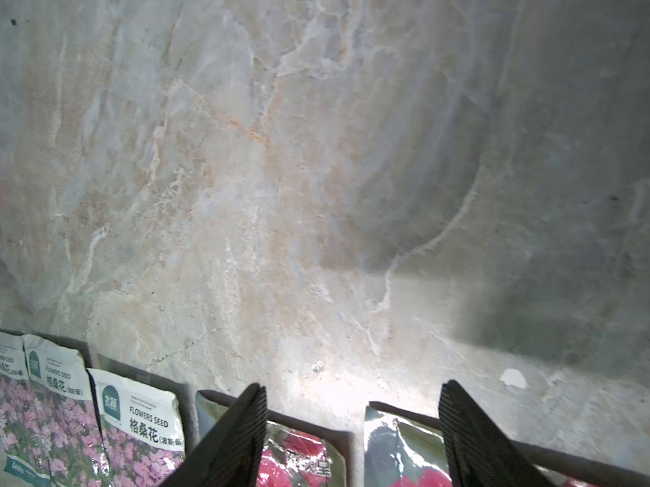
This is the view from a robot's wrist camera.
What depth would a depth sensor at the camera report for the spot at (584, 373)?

9.1cm

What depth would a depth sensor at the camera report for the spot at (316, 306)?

13.7cm

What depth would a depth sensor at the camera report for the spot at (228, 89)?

14.5cm

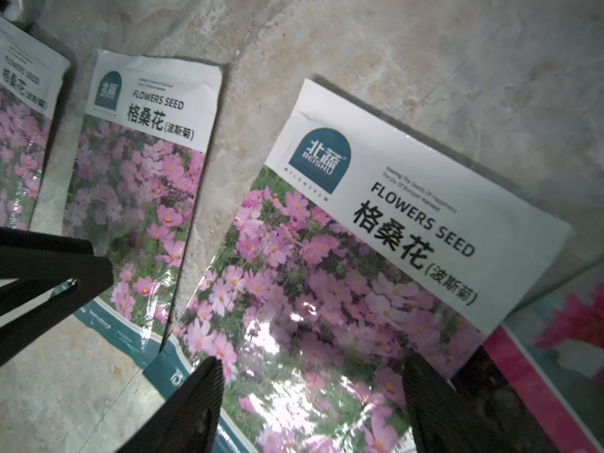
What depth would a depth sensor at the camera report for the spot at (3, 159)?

21.6cm

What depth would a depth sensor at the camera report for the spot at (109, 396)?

17.1cm

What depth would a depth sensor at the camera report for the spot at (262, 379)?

12.2cm

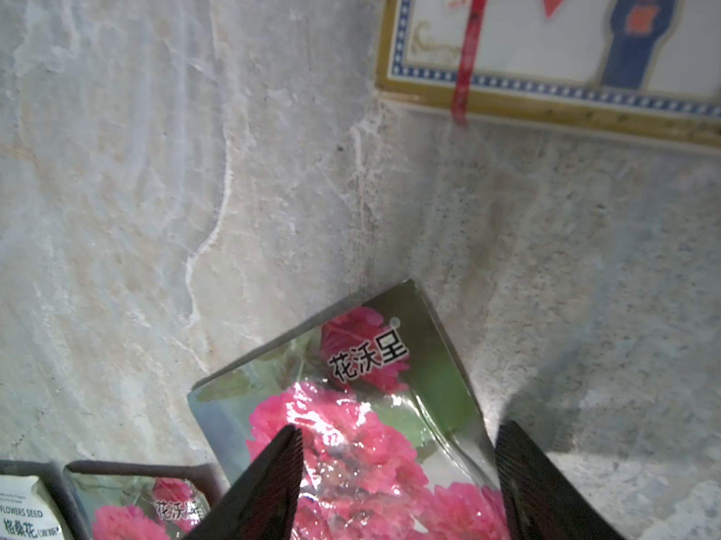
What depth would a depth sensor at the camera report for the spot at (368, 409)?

10.4cm

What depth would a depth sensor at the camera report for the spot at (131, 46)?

10.9cm

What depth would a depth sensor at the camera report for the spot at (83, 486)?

17.8cm

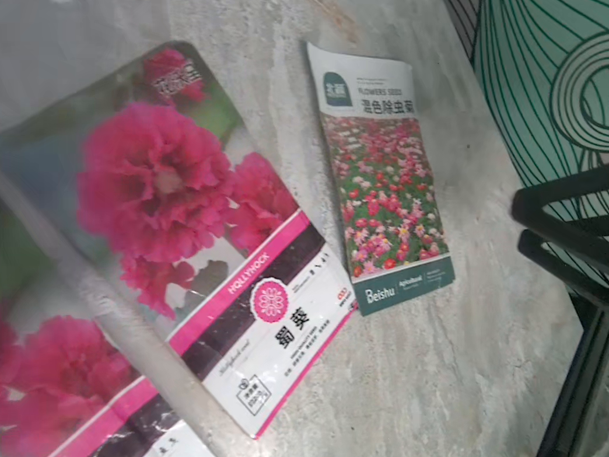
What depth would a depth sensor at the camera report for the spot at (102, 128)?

19.8cm

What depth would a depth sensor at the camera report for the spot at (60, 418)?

16.3cm

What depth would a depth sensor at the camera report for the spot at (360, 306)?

25.9cm

